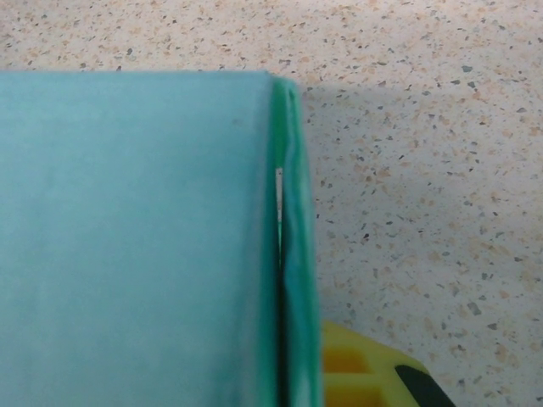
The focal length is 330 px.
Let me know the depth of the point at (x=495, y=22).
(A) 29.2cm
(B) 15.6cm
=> (B) 15.6cm
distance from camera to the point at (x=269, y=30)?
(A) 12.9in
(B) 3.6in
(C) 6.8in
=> (C) 6.8in
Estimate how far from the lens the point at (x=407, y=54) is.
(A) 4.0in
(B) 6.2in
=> (B) 6.2in
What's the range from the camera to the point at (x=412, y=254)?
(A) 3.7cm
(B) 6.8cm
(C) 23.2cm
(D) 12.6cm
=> (D) 12.6cm
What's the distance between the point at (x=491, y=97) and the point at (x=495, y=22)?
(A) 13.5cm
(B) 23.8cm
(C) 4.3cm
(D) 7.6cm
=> (C) 4.3cm
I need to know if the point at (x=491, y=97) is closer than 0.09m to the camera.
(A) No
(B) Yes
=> (A) No
